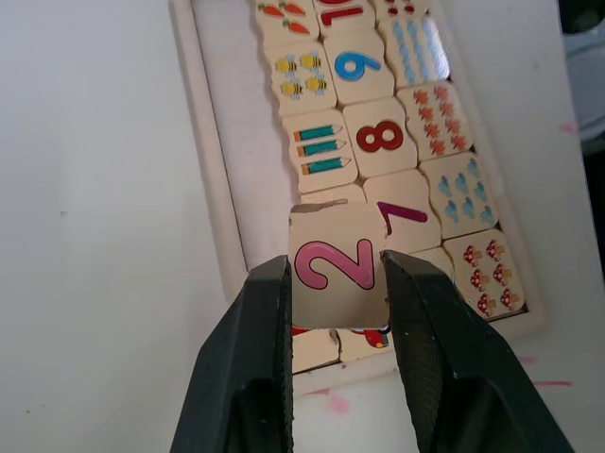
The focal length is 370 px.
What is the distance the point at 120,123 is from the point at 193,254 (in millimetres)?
68

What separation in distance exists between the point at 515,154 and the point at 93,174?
19.2 centimetres

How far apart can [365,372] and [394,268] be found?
0.077 metres

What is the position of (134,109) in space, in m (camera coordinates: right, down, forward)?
(-0.076, -0.052, 0.166)

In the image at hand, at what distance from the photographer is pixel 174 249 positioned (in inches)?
6.13

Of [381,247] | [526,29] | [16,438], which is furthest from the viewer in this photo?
[526,29]

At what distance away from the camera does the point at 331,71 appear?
0.560 ft

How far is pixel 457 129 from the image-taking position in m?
0.169

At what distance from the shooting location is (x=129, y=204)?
15.8 cm

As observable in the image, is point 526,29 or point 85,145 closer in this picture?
point 85,145

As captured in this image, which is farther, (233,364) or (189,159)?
(189,159)

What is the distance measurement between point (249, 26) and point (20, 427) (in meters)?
0.194

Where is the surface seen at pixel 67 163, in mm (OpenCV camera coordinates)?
(-102, -27, 159)

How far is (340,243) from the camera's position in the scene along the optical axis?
0.098 m

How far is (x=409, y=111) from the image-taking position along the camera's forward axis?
0.169 m

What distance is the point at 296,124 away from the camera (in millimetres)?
165

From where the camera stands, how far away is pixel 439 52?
0.176 m

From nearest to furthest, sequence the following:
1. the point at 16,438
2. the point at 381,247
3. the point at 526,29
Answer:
the point at 381,247
the point at 16,438
the point at 526,29

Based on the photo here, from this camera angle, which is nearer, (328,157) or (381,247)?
(381,247)

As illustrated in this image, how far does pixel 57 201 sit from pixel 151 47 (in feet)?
0.269

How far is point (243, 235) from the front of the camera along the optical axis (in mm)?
157

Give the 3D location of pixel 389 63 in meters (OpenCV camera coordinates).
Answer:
(0.041, -0.076, 0.173)

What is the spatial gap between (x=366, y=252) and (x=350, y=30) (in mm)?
126
